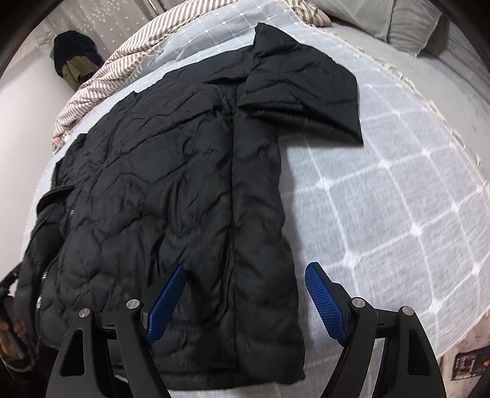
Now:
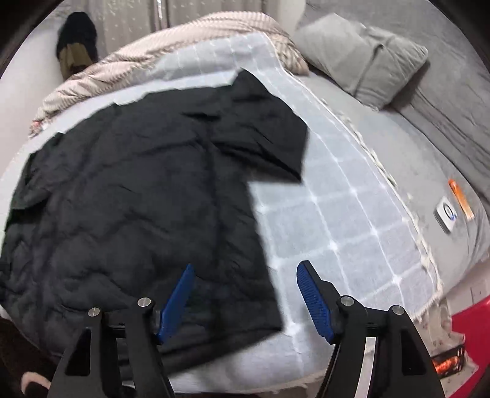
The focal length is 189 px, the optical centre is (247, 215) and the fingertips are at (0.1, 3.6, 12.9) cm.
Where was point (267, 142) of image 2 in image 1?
[310, 97]
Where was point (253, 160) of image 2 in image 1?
[295, 122]
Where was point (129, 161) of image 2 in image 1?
[145, 143]
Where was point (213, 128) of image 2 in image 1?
[239, 91]
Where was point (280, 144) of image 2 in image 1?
[327, 97]
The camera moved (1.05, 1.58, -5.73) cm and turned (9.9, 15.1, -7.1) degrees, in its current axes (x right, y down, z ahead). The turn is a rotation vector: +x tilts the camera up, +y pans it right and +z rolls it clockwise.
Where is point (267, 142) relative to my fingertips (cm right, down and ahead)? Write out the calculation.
Same point in image 1: (310, 97)
Lens distortion: too large to triangulate
Depth by eye: about 25.9 cm
Right of the camera: about 2.9 cm
Down from the camera: about -10.6 cm
Offset = (right, down, depth) - fingertips = (2.9, -10.6, 25.9) - (0.1, 3.6, 12.9) = (2.8, -14.2, 13.0) cm
Between the fingers? no
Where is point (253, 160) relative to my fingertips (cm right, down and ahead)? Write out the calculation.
Same point in image 1: (295, 122)
Lens distortion: too large to triangulate
Depth by eye: about 25.6 cm
Right of the camera: about 0.8 cm
Down from the camera: about -7.7 cm
Offset = (right, down, depth) - fingertips = (0.8, -7.7, 25.6) - (0.1, 3.6, 12.9) = (0.7, -11.3, 12.7) cm
Between the fingers? no
